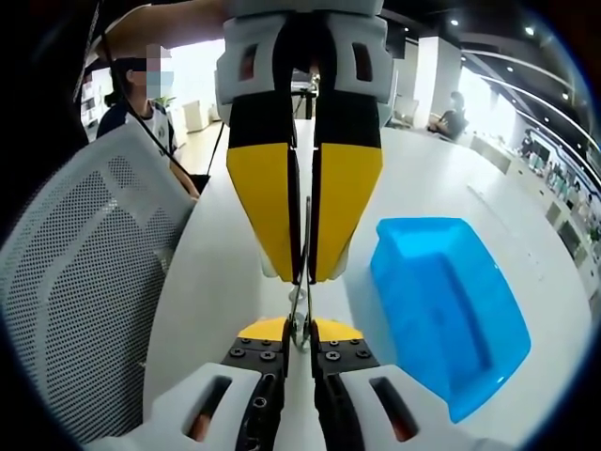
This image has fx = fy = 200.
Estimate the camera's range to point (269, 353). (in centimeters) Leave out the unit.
6.8

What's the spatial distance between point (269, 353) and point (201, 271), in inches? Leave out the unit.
5.5

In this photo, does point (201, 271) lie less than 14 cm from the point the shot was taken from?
no

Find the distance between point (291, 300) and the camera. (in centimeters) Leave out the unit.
14.7

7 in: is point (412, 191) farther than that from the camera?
yes

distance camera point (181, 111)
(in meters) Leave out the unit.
2.545

